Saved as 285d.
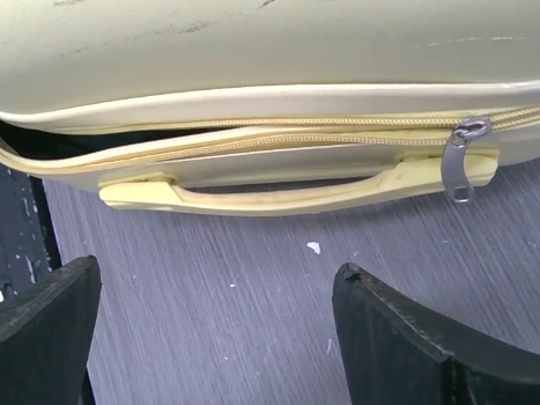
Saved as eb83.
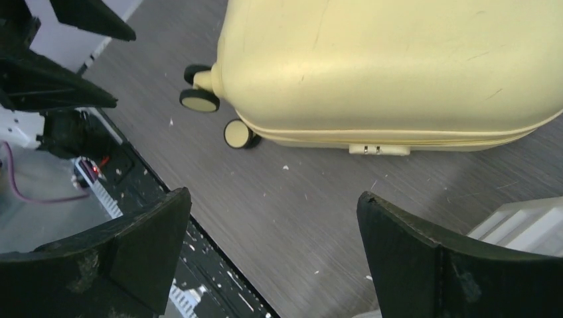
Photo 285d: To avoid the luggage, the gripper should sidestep right.
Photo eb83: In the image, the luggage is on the right.
